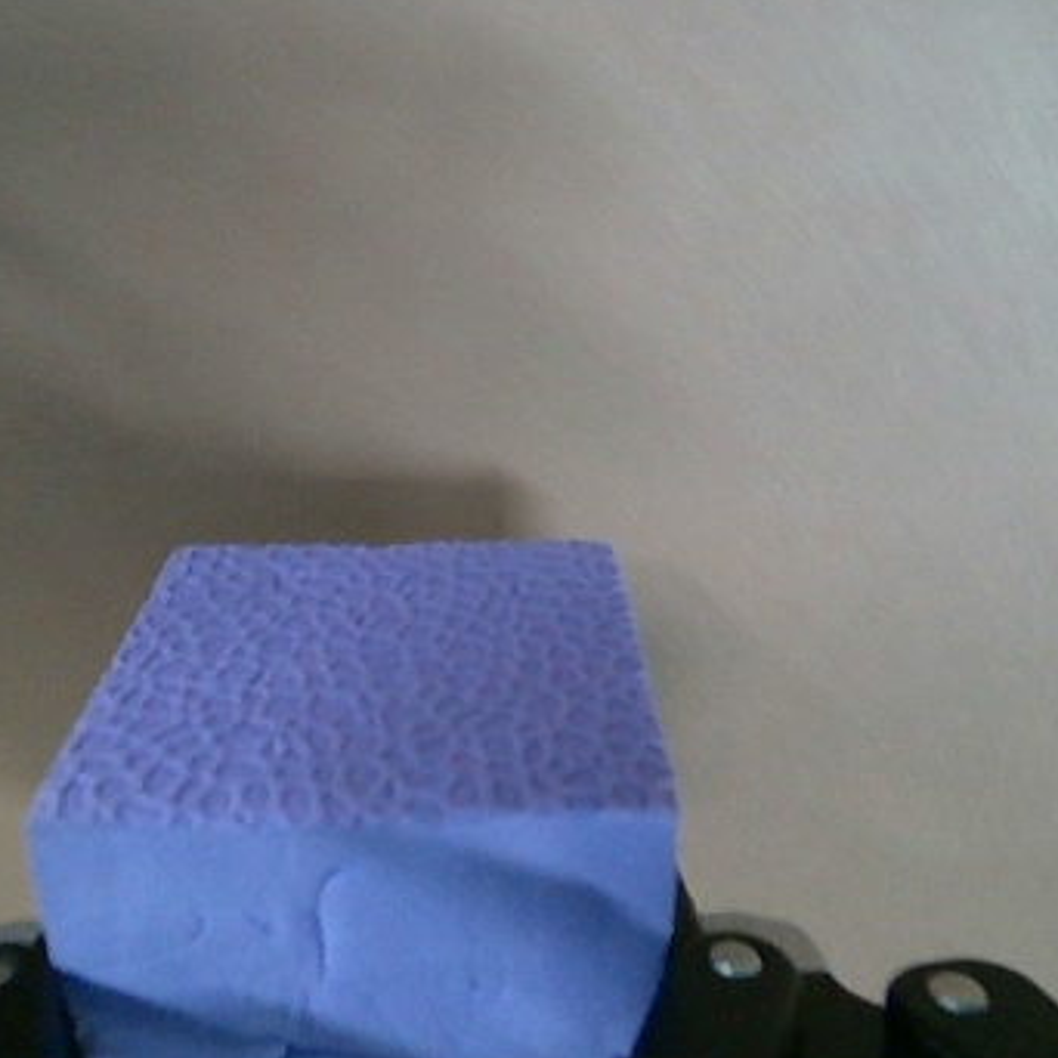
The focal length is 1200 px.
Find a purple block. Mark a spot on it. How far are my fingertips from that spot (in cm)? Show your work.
Where the fingertips would meet: pixel (392, 842), depth: about 16.4 cm
Purple block: pixel (351, 827), depth: about 10.1 cm
Forward = object depth - fingertip depth = 10.1 - 16.4 = -6.3 cm
Right of the fingertips: about 0.1 cm
Down from the fingertips: about -2.4 cm
Straight-line distance = sqrt(forward^2 + right^2 + down^2) = sqrt((-6.3)^2 + 0.1^2 + (-2.4)^2) = 6.7 cm
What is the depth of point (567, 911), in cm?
10.5
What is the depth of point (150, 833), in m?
0.102
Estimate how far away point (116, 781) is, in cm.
10.6
